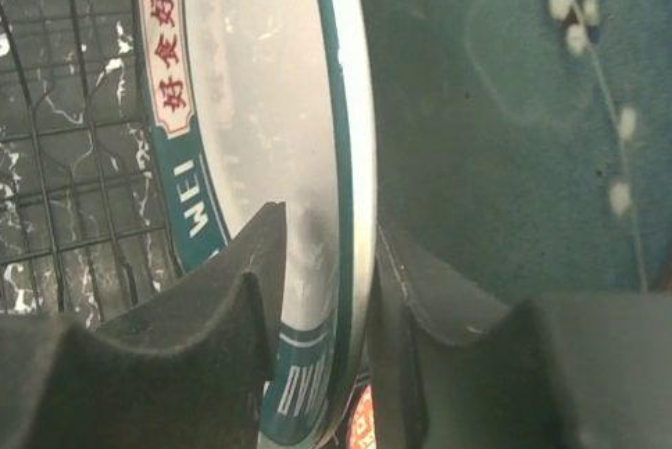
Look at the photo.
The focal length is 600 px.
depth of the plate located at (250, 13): 18.7 cm
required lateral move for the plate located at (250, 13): left
